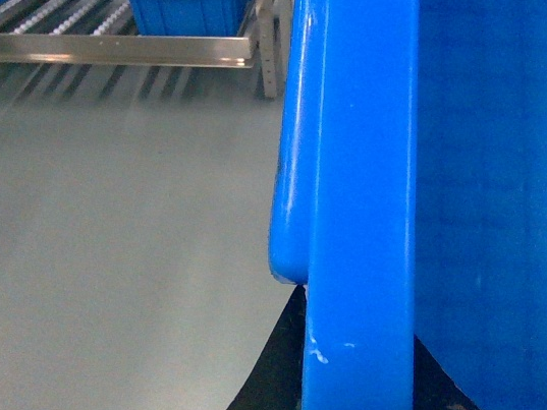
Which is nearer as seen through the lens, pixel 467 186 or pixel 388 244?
pixel 388 244

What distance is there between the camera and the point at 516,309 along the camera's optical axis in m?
0.20

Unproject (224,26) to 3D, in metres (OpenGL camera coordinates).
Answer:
(-0.145, 0.535, -1.239)

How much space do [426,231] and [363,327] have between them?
16.1 cm

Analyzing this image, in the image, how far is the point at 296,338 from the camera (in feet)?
0.23

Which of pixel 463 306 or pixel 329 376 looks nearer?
pixel 329 376

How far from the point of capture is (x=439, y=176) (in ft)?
0.69

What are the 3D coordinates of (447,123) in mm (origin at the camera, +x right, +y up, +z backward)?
(94, 44, -217)

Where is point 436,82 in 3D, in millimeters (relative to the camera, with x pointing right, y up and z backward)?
(89, 67, -219)

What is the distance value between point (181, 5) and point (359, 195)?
1.32m

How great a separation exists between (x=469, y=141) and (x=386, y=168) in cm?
17.5

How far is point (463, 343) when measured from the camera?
0.637 feet

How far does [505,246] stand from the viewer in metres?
0.20

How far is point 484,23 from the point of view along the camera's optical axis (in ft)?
0.73

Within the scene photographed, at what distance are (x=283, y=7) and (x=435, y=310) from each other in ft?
4.56

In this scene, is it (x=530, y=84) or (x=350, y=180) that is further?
(x=530, y=84)

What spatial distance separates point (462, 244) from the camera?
0.675 ft

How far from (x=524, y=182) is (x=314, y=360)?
0.640 ft

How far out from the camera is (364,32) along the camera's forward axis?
6.7cm

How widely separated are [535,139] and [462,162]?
1.60 inches

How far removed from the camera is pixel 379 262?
0.06 m
